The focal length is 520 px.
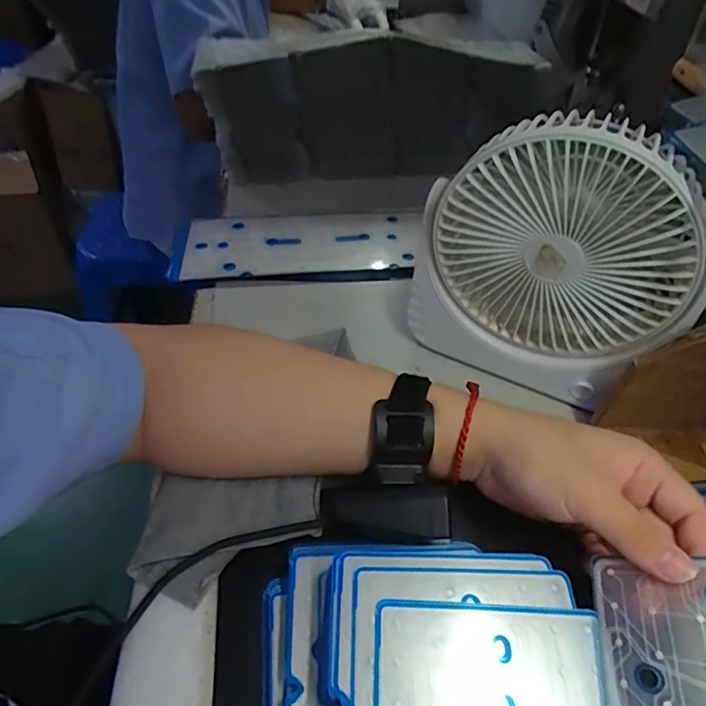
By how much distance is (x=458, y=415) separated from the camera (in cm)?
31.9

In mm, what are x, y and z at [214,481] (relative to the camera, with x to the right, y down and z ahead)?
(-94, 87, 351)

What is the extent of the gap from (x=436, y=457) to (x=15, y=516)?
0.229 metres

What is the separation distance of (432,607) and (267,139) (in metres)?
0.558

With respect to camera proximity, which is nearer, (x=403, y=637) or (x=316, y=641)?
(x=403, y=637)

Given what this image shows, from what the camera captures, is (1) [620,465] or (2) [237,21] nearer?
(1) [620,465]

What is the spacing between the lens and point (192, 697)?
0.272 meters

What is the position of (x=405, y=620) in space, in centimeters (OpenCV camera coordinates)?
(2.6, 12.9, 24.8)

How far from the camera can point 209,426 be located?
0.350m

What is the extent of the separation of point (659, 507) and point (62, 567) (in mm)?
613

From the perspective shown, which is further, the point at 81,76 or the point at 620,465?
the point at 81,76

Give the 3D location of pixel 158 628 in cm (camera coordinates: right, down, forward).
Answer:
(-11.1, 15.8, 29.6)

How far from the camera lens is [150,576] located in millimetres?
314

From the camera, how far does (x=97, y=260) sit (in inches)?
44.61

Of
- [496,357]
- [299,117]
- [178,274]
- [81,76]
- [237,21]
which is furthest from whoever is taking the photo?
[81,76]

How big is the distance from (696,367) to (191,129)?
724 millimetres

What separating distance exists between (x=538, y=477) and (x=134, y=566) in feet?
0.802

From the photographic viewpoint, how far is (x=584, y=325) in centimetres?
37.1

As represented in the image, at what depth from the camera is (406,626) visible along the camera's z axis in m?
0.246

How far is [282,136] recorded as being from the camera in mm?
634

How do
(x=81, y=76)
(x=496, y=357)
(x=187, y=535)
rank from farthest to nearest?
(x=81, y=76)
(x=496, y=357)
(x=187, y=535)

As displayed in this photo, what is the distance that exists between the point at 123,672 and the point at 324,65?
22.86 inches

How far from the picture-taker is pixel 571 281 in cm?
35.1
